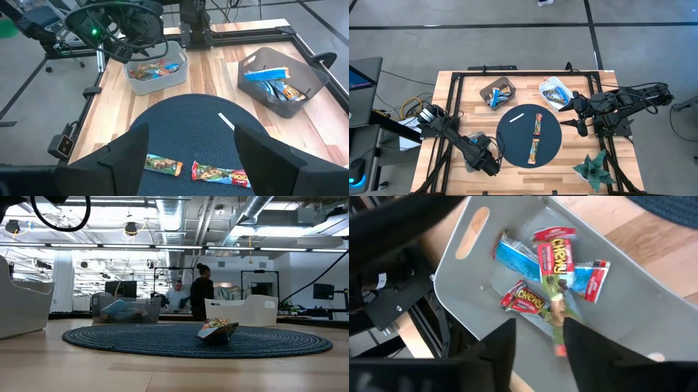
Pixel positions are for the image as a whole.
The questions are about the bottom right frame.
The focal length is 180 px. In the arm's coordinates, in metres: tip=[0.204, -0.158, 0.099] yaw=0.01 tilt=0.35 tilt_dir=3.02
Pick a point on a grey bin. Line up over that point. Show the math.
Grey bin: pixel (632, 305)
Spot straight below the gripper: (559, 296)
Offset right in the picture ~ 0.072 m
Offset up in the picture ~ -0.015 m
Picture right, in the arm's axes = (cos(yaw), sin(yaw)) = (cos(0.01), sin(0.01)) = (1.000, 0.010)
Picture up, in the arm's axes = (-sin(yaw), cos(yaw)) = (-0.010, 1.000)
Move = offset right * picture right + offset up * picture up = 0.072 * (1.000, 0.010) + (-0.015) * (-0.010, 1.000) = (0.072, -0.014) m
Target = tip + move = (0.204, -0.158) + (0.072, -0.014) = (0.276, -0.172) m
Distance to move = sqrt(0.072**2 + (-0.014)**2) = 0.073 m
Lined up already (within 0.02 m)? 0.073 >= 0.02, so no
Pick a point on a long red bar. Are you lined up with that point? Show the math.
Long red bar: pixel (556, 262)
Spot straight below the gripper: (559, 296)
Offset right in the picture ~ -0.004 m
Offset up in the picture ~ 0.032 m
Picture right, in the arm's axes = (cos(yaw), sin(yaw)) = (cos(0.01), sin(0.01)) = (1.000, 0.010)
Picture up, in the arm's axes = (-sin(yaw), cos(yaw)) = (-0.010, 1.000)
Move = offset right * picture right + offset up * picture up = -0.004 * (1.000, 0.010) + 0.032 * (-0.010, 1.000) = (-0.004, 0.032) m
Target = tip + move = (0.204, -0.158) + (-0.004, 0.032) = (0.200, -0.126) m
Distance to move = sqrt((-0.004)**2 + 0.032**2) = 0.032 m
Lined up (within 0.02 m)? 0.032 >= 0.02, so no
